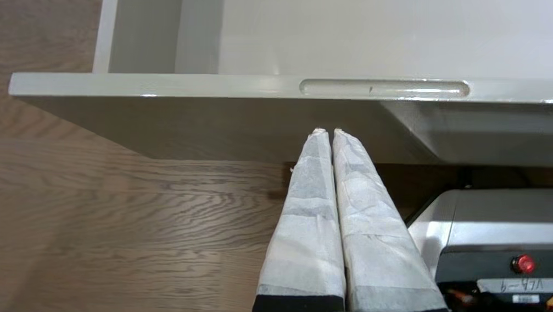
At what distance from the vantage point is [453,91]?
10.13 inches

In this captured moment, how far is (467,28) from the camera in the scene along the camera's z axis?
48.9 centimetres

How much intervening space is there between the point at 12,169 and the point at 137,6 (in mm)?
780

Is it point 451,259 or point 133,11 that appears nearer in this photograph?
point 133,11

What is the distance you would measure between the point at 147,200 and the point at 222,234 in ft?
0.67

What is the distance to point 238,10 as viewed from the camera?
52.7 centimetres

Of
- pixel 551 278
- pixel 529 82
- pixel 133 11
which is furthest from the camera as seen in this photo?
pixel 551 278

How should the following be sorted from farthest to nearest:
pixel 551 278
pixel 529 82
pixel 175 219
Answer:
pixel 175 219
pixel 551 278
pixel 529 82

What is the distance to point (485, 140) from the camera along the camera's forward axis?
1.111ft

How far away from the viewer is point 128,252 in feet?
2.82

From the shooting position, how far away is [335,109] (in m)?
0.28

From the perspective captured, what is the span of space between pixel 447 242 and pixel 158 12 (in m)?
0.55

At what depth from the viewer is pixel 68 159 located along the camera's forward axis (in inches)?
36.69

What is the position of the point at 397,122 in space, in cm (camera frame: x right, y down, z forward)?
(10.4, -2.9, 30.2)

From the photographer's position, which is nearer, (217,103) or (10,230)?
(217,103)

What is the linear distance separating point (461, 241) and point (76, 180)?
2.884 ft

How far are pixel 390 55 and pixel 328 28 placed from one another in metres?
0.10

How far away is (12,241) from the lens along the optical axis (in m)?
0.90

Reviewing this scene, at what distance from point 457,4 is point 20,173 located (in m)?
1.04

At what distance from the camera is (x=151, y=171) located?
35.41 inches

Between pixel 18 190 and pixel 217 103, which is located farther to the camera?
pixel 18 190

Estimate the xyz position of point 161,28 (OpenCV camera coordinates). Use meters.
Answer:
(-0.147, -0.162, 0.468)

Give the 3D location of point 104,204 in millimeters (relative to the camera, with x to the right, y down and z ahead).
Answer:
(-418, 120, 894)
